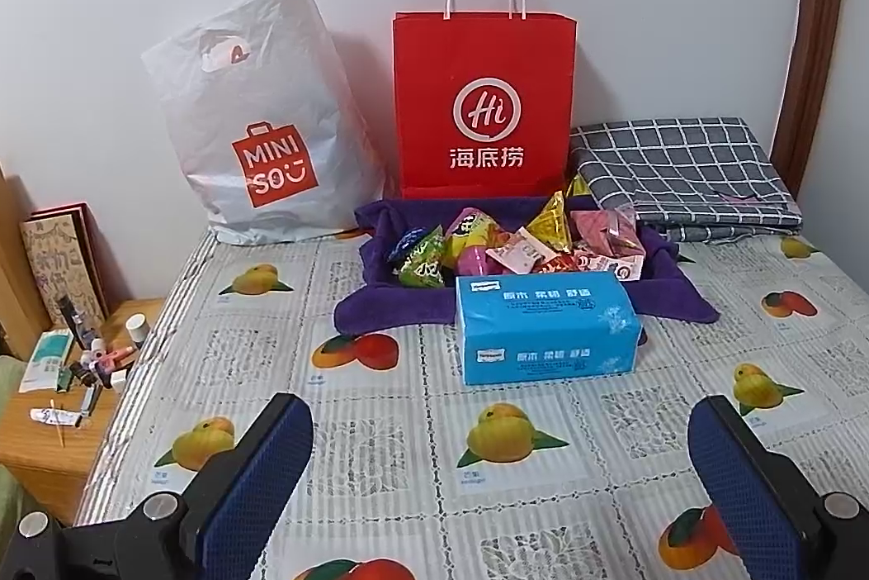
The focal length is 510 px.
With columns numbered from the right edge, is the column shift that would bring the grey checked cloth located at (699, 181) to the centre negative or positive?
positive
Would pulling the white Miniso bag located at (268, 135) to the right bring it closer to the centre of the photo?
yes
To describe the blue tissue pack compared to the grey checked cloth located at (699, 181) in real life, which word is inaccurate, smaller or bigger?
bigger
If a report wrongly lists one of the grey checked cloth located at (699, 181) or the blue tissue pack as the larger, which one does it list?
the blue tissue pack
